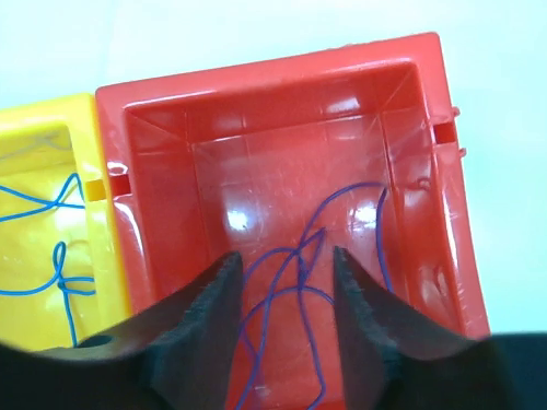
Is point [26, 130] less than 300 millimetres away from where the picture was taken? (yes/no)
yes

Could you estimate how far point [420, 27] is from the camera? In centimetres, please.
Around 21.8 centimetres.

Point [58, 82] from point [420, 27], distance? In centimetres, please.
Around 19.3 centimetres.

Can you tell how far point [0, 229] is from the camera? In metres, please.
Close to 0.234 metres.

